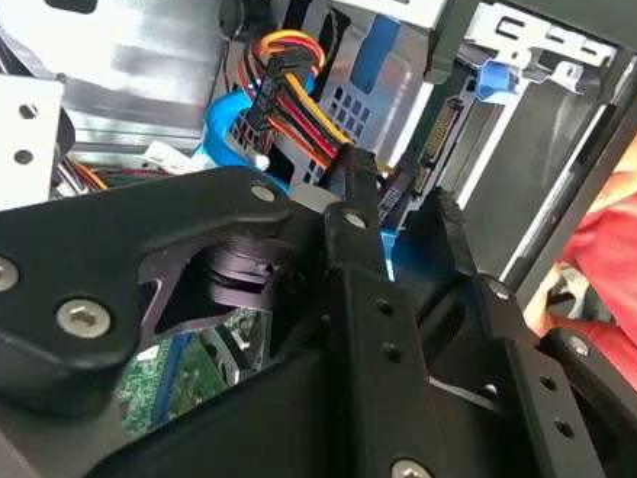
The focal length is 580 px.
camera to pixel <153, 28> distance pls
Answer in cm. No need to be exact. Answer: About 28 cm
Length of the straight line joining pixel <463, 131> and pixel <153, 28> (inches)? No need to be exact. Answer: About 7 in
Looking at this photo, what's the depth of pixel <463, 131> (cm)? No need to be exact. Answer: About 21 cm
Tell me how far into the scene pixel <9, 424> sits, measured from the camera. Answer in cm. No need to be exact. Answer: About 6 cm
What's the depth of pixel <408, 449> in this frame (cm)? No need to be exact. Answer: About 7 cm
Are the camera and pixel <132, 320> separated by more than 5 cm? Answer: Yep
